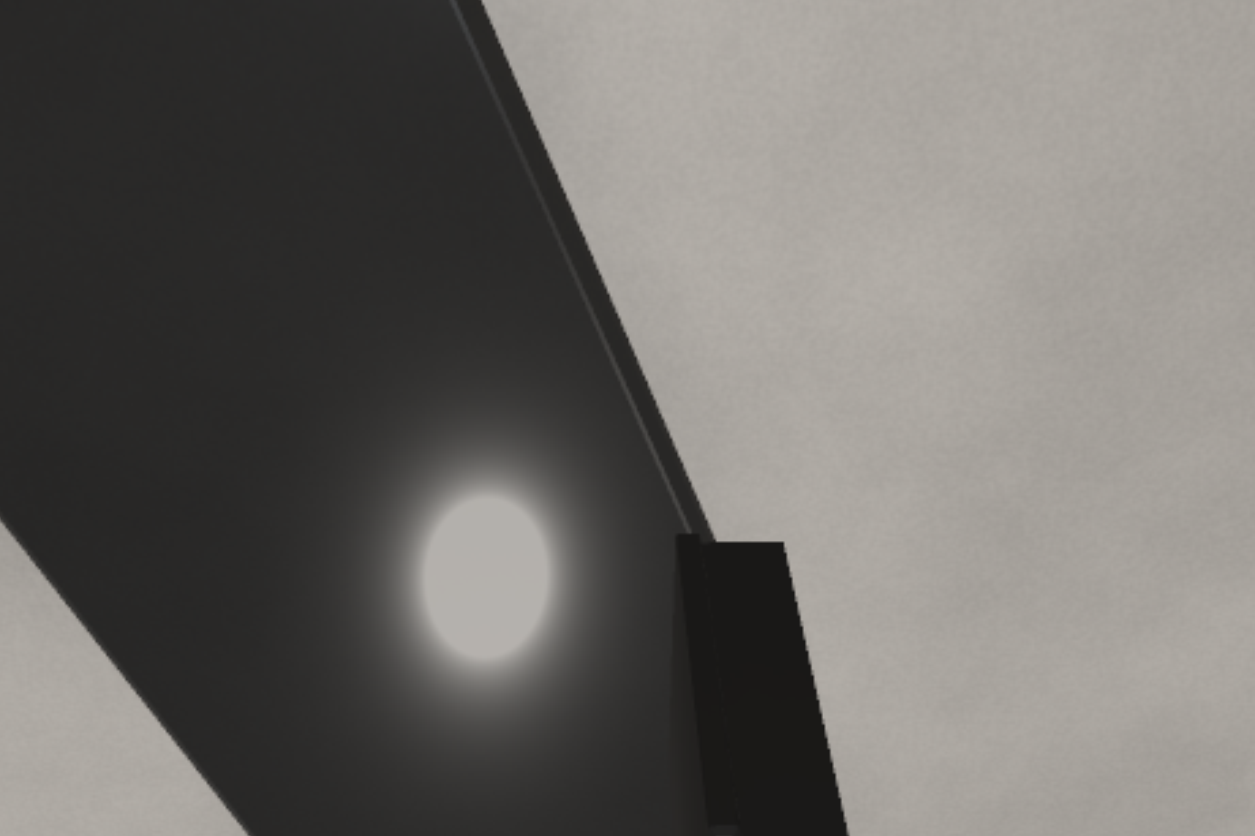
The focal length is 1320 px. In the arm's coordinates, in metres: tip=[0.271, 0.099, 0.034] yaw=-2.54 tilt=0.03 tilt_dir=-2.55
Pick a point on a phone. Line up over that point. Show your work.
Phone: pixel (257, 333)
Going straight down, the gripper lands at: (339, 326)
Offset right in the image ≈ -0.009 m
Offset up in the image ≈ 0.000 m
Image right, in the arm's axes = (cos(yaw), sin(yaw)) = (cos(-2.54), sin(-2.54)) = (-0.824, -0.566)
Image up, in the arm's axes = (-sin(yaw), cos(yaw)) = (0.566, -0.824)
Move = offset right × image right + offset up × image up = -0.009 × (-0.824, -0.566) + 0.000 × (0.566, -0.824) = (0.007, 0.005) m
New position = tip + move = (0.271, 0.099) + (0.007, 0.005) = (0.278, 0.104) m
Distance to move = √(0.007² + 0.005²) = 0.009 m
Lined up already (within 0.02 m)? 0.009 < 0.02, so yes
